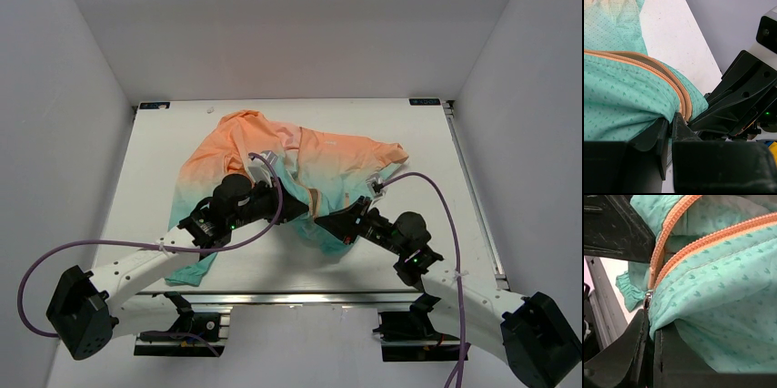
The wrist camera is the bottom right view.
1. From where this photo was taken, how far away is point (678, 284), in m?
0.129 m.
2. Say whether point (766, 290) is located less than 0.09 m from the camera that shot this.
No.
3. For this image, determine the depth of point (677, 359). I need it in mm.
88 mm.
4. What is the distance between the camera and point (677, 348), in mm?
96 mm.
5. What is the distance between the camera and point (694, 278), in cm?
13.1 cm.
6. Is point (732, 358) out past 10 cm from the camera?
Yes.
